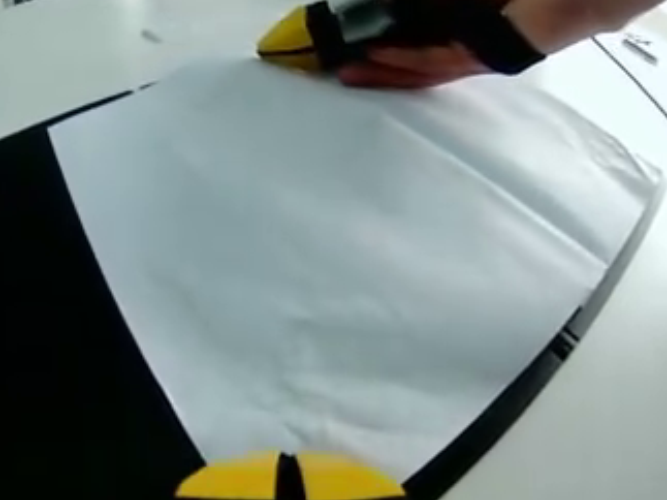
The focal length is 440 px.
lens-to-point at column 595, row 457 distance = 0.128 m.
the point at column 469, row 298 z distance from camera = 0.171 m.
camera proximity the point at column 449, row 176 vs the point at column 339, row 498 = The point at column 339, row 498.
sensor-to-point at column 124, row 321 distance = 0.150 m.
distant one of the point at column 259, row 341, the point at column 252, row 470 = The point at column 259, row 341.
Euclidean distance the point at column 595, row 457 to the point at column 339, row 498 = 0.109 m.
